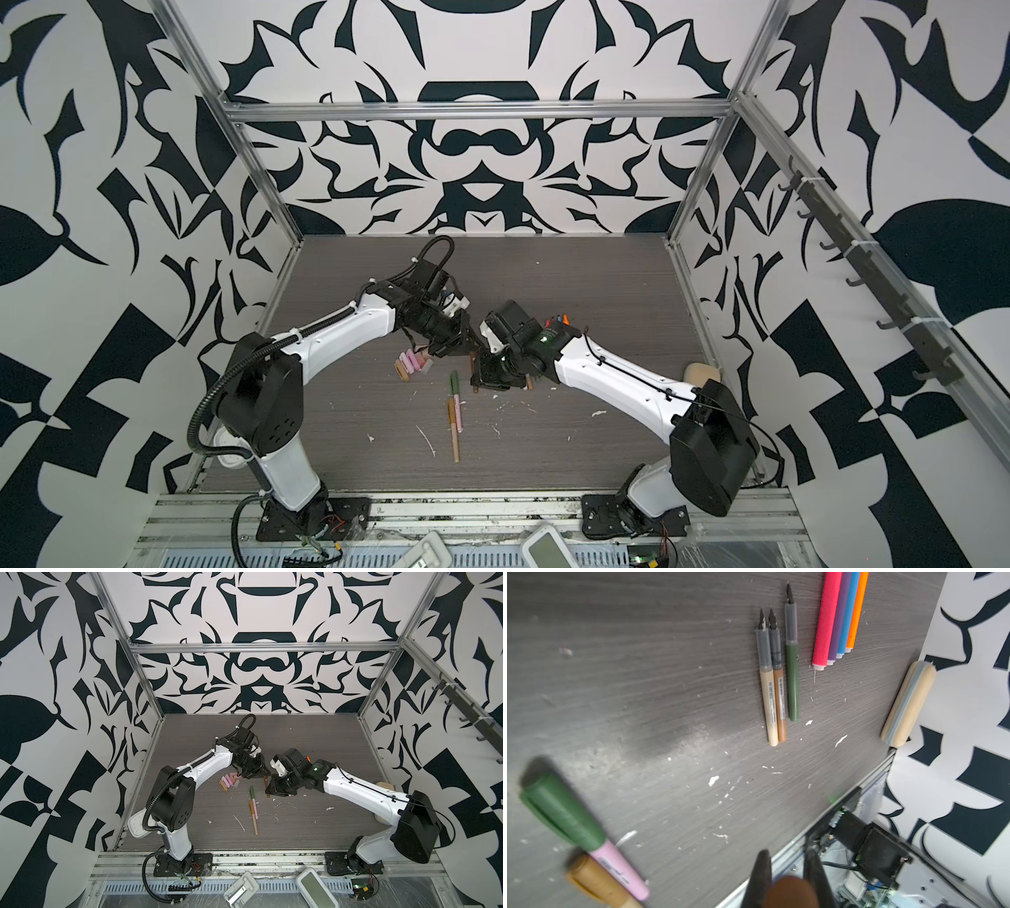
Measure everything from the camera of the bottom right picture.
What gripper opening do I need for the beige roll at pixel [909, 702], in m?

0.059 meters.

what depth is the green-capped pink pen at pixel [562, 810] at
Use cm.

12.5 centimeters.

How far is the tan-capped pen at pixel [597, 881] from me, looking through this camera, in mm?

155 millimeters.

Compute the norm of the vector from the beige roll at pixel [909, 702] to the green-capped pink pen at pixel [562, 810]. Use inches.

20.7 inches.

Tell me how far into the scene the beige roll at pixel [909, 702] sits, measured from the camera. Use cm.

46.8 centimeters.

